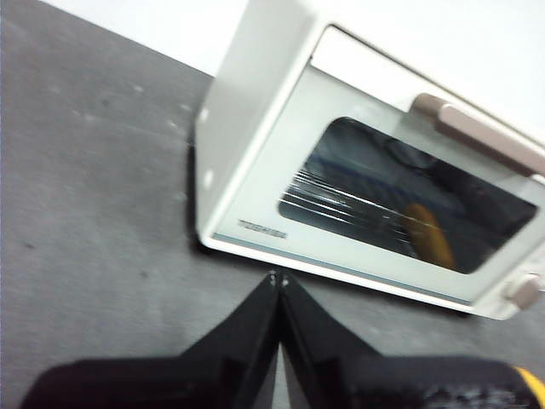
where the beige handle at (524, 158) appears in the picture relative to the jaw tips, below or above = above
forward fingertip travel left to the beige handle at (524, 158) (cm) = 15.3
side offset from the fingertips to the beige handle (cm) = right 16.5
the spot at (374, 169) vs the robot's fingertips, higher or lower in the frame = higher
